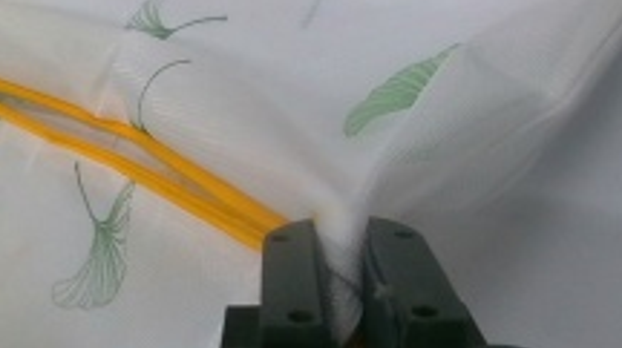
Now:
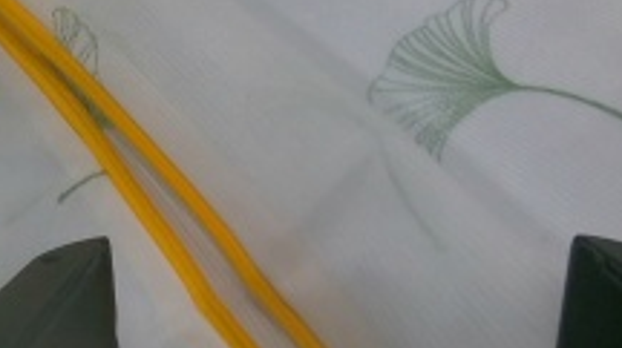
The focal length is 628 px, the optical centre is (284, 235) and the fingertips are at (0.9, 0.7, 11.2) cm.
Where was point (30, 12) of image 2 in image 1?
out of view
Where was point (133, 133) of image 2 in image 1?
[9, 89]
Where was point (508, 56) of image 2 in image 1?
[167, 18]
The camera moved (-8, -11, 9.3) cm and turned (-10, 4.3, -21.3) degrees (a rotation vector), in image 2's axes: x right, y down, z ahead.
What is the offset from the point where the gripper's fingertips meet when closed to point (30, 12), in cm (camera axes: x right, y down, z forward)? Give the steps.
Same point in image 1: out of view, so can't triangulate
Depth ≈ 18.8 cm
Right of the camera = (x − centre x) × depth / focal length = (30 − 284) × 18.8 / 628 = -7.6 cm
Down from the camera = (y − centre y) × depth / focal length = (12 − 235) × 18.8 / 628 = -6.7 cm
Offset = (right, down, depth) − fingertips = (-7.6, -6.7, 18.8) − (0.9, 0.7, 11.2) = (-8.5, -7.4, 7.6) cm
Between the fingers? no
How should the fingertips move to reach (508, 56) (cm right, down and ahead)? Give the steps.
Same point in image 1: (167, 18)
Lens distortion: small
With the camera's turn undone = (167, 18) rotated by (10, -4.3, 21.3) degrees = (224, -156)
Shift in x = 224 − 508 = -284 px
Pixels from centre = 224 − 284 = -60 px
Depth = (focal length × move right − pixels from centre × move ahead) / shift = (628 × (-8) − (-60) × 9.3) / (-284) = (-5024 − (-558)) / (-284) = -4466 / (-284) = 15.7 cm
Right of the camera = (x − centre x) × depth / focal length = (508 − 284) × 15.7 / 628 = 5.6 cm
Down from the camera = (y − centre y) × depth / focal length = (56 − 235) × 15.7 / 628 = -4.5 cm
Offset = (right, down, depth) − fingertips = (5.6, -4.5, 15.7) − (0.9, 0.7, 11.2) = (4.7, -5.2, 4.5) cm
Between the fingers? no
